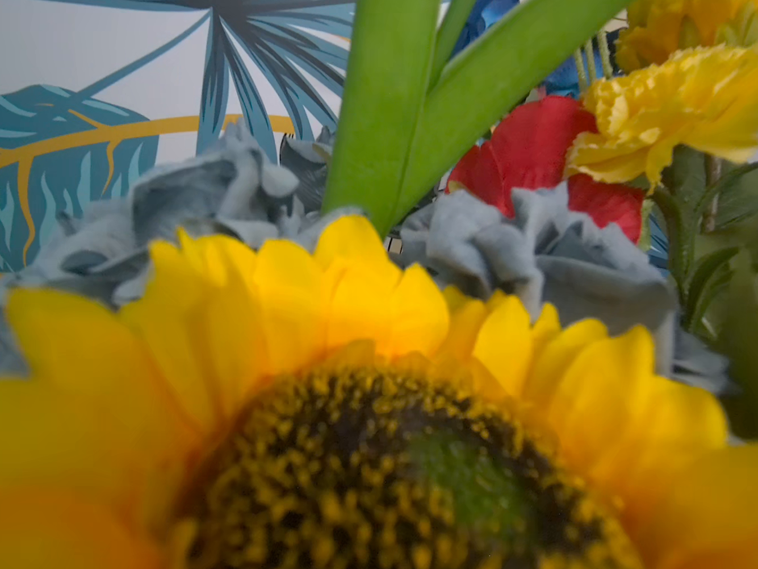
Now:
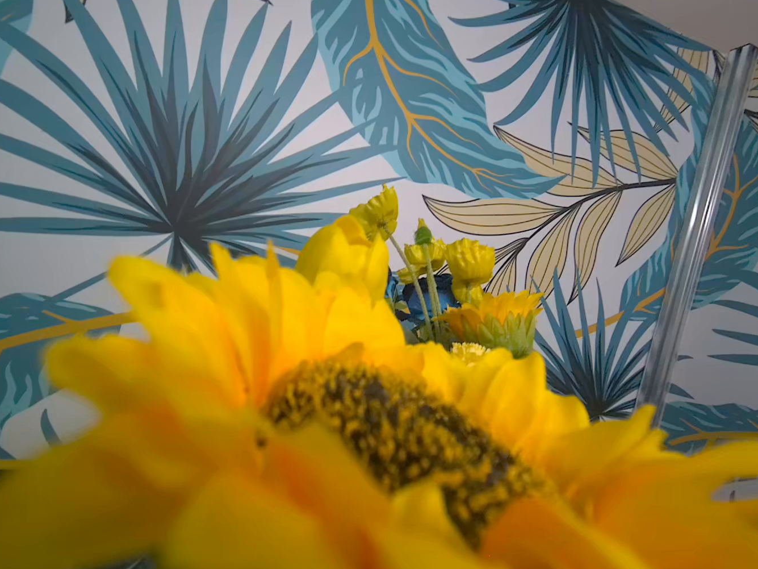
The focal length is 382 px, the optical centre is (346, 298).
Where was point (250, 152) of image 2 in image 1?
out of view
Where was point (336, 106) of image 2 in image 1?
out of view
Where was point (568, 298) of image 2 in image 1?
hidden
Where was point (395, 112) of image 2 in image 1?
out of view
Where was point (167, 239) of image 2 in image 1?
[205, 17]
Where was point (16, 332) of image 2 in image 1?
[45, 136]
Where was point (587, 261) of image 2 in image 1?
out of view
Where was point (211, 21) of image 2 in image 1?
out of view
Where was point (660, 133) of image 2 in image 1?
out of view
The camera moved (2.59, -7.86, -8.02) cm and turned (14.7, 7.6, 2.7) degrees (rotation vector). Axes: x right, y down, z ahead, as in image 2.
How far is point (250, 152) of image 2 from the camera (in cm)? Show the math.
Match in image 1: out of view, so can't triangulate
Depth ≈ 50.2 cm
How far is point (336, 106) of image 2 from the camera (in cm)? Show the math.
Match in image 1: out of view, so can't triangulate
Depth ≈ 52.8 cm
